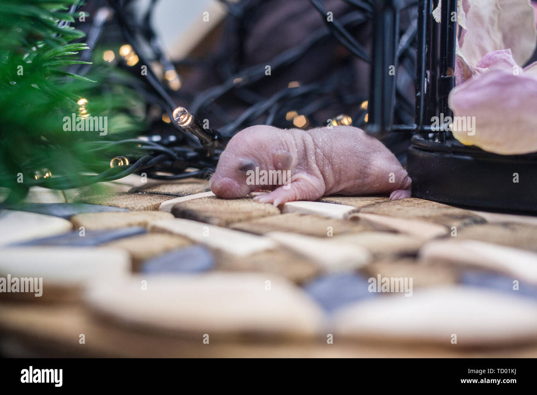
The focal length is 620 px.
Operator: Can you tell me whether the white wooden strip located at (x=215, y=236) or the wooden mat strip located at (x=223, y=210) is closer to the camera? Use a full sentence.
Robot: In the depth comparison of the white wooden strip located at (x=215, y=236) and the wooden mat strip located at (x=223, y=210), the closer one is the white wooden strip.
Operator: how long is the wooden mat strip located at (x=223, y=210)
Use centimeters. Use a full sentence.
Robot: The physical length of the wooden mat strip located at (x=223, y=210) comes to roughly 2.6 cm.
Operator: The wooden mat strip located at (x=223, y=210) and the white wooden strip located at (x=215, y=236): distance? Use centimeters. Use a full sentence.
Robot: Between the wooden mat strip located at (x=223, y=210) and the white wooden strip located at (x=215, y=236), the distance is 2.4 cm.
